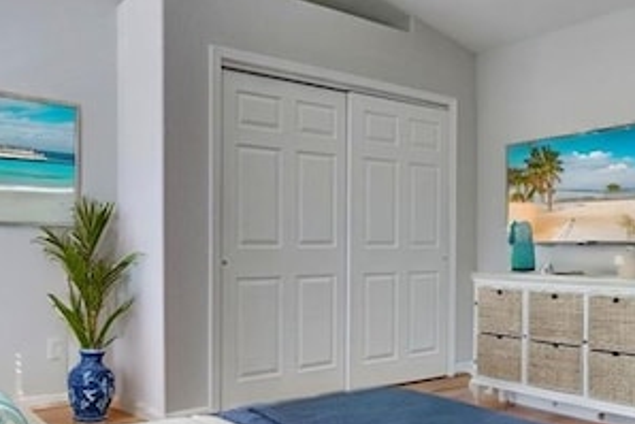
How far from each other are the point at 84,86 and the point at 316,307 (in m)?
1.96

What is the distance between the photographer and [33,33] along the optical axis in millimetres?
4075

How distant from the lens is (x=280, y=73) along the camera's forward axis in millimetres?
4130

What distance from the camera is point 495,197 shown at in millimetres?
4829

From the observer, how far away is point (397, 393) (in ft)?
7.24

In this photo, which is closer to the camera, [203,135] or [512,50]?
[203,135]

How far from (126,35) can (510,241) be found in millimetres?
2824

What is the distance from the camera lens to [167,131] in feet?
12.2

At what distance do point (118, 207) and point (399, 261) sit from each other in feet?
6.14

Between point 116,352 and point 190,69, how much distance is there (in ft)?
5.87

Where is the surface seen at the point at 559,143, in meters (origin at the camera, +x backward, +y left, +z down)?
(-4.22, -1.65, -0.46)

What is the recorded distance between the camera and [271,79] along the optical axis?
412 centimetres

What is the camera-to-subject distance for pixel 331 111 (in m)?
4.32

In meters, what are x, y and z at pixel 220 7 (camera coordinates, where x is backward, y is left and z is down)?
(-3.93, 0.53, -1.18)

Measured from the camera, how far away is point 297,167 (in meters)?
4.17

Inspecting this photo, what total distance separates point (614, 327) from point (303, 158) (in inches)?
84.2

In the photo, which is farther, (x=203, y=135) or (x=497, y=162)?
(x=497, y=162)

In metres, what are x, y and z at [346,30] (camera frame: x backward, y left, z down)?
(-4.37, -0.22, -1.20)

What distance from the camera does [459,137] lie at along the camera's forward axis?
4890 mm

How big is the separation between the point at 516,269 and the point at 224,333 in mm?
1955

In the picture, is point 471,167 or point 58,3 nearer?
point 58,3
